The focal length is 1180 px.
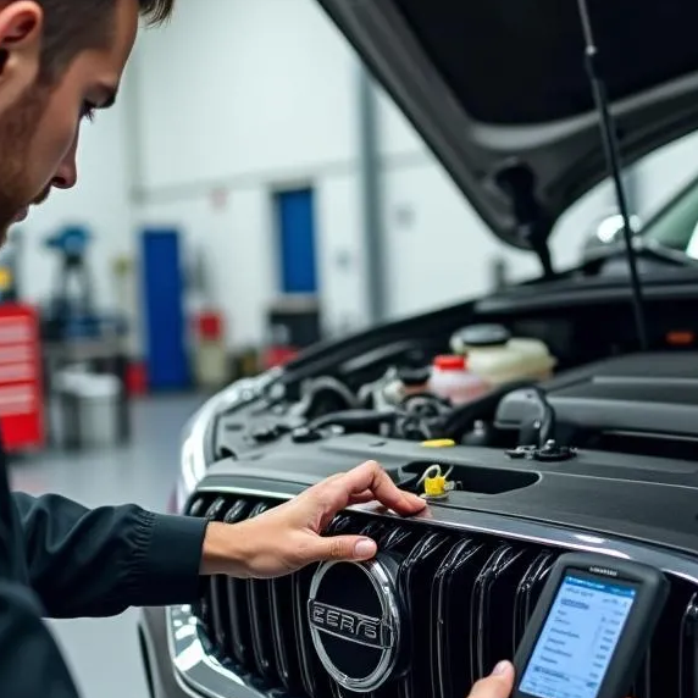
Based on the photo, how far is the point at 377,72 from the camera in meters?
2.26

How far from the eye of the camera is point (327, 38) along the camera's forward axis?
1014cm

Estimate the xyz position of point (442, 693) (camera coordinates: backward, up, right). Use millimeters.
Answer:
(-1222, -355, 96)

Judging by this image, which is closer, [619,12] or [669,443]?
[669,443]

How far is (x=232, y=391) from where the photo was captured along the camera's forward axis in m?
2.20

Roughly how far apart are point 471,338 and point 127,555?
86cm

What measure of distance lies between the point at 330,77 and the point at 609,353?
8.43m

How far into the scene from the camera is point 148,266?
11532mm

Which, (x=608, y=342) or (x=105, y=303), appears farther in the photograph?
(x=105, y=303)

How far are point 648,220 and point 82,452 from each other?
522 centimetres

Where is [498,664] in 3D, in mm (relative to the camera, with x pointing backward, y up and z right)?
(-1059, -281, 133)

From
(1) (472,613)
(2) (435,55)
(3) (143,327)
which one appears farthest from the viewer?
(3) (143,327)

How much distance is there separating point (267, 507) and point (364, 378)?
2.40 ft

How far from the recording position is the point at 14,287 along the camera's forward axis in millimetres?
8792

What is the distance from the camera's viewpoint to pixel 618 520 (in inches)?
45.0

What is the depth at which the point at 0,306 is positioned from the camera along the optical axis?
6.87m

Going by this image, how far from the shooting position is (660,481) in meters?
1.27

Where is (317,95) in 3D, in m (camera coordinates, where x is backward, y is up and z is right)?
(-10.35, 2.23, -0.28)

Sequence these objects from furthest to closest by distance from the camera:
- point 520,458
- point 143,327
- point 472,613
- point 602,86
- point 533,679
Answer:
1. point 143,327
2. point 602,86
3. point 520,458
4. point 472,613
5. point 533,679

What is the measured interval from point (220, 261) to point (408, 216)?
2.82 metres

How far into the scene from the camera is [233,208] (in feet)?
37.5

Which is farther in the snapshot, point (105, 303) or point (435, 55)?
point (105, 303)

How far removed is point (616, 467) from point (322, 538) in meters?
0.34
